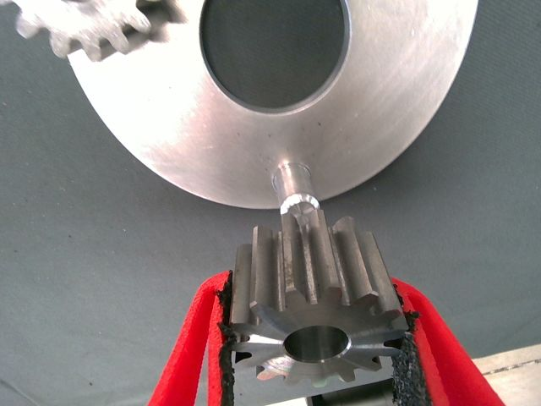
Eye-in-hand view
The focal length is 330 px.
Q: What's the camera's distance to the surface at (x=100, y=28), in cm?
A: The camera is separated from the surface at (x=100, y=28) by 8.1 centimetres.
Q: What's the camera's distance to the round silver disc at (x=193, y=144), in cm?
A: The camera is separated from the round silver disc at (x=193, y=144) by 12.8 centimetres.
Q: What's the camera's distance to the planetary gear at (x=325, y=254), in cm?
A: The camera is separated from the planetary gear at (x=325, y=254) by 7.3 centimetres.
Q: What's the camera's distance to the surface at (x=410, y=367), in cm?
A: The camera is separated from the surface at (x=410, y=367) by 7.4 centimetres.
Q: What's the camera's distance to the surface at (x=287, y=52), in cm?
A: The camera is separated from the surface at (x=287, y=52) by 11.8 centimetres.
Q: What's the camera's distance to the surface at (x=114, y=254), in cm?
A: The camera is separated from the surface at (x=114, y=254) by 16.1 centimetres.
